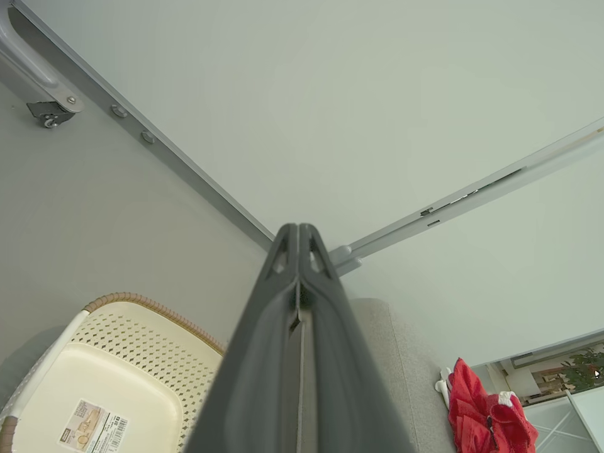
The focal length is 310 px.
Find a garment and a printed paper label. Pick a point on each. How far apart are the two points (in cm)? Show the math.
Garment: at (491, 426), depth ≈ 50.5 cm
Printed paper label: at (94, 431), depth ≈ 39.7 cm
Gap across the image ≈ 61.0 cm
Depth gap = 50.5 - 39.7 = 10.8 cm
Total distance = √(gap across the image² + depth gap²) = √(61.0² + 10.8²) = 61.9 cm
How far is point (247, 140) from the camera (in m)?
0.705
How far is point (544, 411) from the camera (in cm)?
287.2
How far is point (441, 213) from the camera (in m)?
0.830
